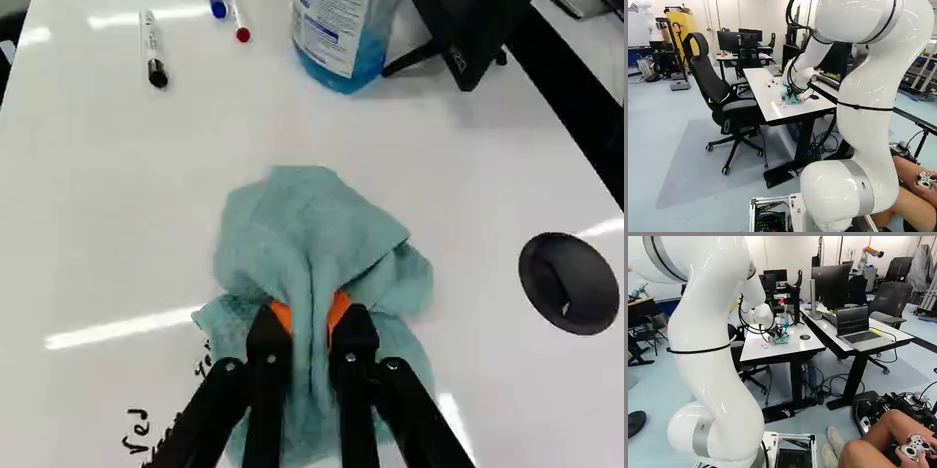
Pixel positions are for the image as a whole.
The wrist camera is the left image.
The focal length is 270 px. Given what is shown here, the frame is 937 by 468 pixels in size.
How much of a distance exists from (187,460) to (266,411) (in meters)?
0.030

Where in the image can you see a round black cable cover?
[568, 284]

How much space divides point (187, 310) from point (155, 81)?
0.250 meters

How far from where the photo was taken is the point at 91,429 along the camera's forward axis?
17.2cm

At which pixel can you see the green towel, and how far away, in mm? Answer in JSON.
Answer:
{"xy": [304, 223], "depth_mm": 168}

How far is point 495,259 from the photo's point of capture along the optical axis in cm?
23.5

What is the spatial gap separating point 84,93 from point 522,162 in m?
0.472

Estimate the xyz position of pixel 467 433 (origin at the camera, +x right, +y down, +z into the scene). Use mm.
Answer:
(110, 142, 180)

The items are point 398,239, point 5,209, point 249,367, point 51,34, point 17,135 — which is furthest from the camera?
point 51,34

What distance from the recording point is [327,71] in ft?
0.959

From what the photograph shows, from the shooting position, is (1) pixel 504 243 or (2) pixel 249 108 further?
(2) pixel 249 108

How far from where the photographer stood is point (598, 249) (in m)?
0.243

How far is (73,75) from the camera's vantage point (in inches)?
12.07

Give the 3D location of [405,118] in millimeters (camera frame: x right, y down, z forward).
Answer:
(100, -124, 297)

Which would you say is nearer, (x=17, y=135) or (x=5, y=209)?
(x=5, y=209)

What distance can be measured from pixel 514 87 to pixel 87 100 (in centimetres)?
48.3

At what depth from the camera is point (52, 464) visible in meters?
0.162

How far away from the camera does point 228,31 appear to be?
0.343 m

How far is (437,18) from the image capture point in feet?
0.901

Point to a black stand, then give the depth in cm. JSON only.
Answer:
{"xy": [461, 21], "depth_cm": 24.6}
